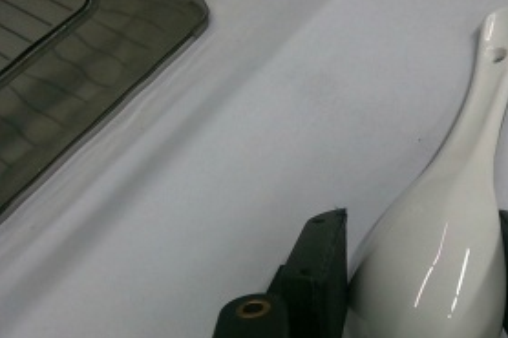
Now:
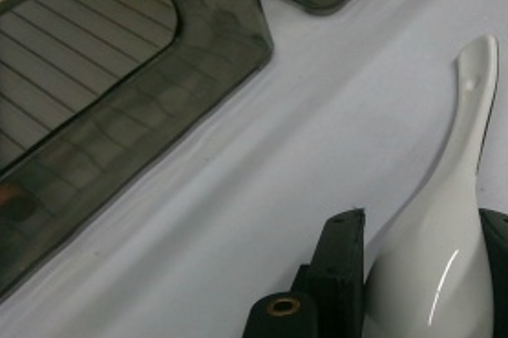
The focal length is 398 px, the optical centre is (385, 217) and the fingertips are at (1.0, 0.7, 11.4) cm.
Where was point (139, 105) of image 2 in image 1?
[68, 75]
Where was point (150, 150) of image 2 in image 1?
[83, 123]
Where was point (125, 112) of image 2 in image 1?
[51, 82]
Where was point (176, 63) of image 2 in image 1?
[99, 29]
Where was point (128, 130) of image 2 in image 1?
[60, 102]
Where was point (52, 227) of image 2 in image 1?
out of view
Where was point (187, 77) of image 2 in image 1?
[118, 45]
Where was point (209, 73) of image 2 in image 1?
[141, 40]
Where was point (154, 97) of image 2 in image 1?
[82, 67]
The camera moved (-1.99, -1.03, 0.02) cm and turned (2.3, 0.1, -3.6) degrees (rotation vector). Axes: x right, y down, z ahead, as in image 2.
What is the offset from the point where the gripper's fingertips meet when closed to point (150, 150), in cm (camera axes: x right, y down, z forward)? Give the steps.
Same point in image 1: (83, 123)
Lens distortion: small
Without the rotation = (83, 123) rotated by (-2.3, -0.1, 3.6) degrees = (91, 121)
Shift in x = 91 - 150 = -59 px
Pixels from centre = 91 - 385 = -294 px
Depth = (focal length * move right - pixels from centre * move ahead) / shift = (398 * (-1.99) - (-294) * 0.02) / (-59) = (-792.02 - (-5.88)) / (-59) = -786.14 / (-59) = 13.3 cm
Right of the camera = (x - centre x) * depth / focal length = (150 - 385) * 13.3 / 398 = -7.9 cm
Down from the camera = (y - centre y) * depth / focal length = (150 - 217) * 13.3 / 398 = -2.2 cm
Offset = (right, down, depth) - fingertips = (-7.9, -2.2, 13.3) - (1.0, 0.7, 11.4) = (-8.9, -2.9, 1.9) cm
Between the fingers? no
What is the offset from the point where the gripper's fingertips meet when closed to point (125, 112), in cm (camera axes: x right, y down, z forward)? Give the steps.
Same point in image 1: (51, 82)
Lens distortion: small
Without the rotation = (51, 82) rotated by (-2.3, -0.1, 3.6) degrees = (63, 79)
Shift in x = 63 - 125 = -62 px
Pixels from centre = 63 - 385 = -322 px
Depth = (focal length * move right - pixels from centre * move ahead) / shift = (398 * (-1.99) - (-322) * 0.02) / (-62) = (-792.02 - (-6.44)) / (-62) = -785.58 / (-62) = 12.7 cm
Right of the camera = (x - centre x) * depth / focal length = (125 - 385) * 12.7 / 398 = -8.3 cm
Down from the camera = (y - centre y) * depth / focal length = (112 - 217) * 12.7 / 398 = -3.4 cm
Offset = (right, down, depth) - fingertips = (-8.3, -3.4, 12.7) - (1.0, 0.7, 11.4) = (-9.3, -4.1, 1.3) cm
Between the fingers? no
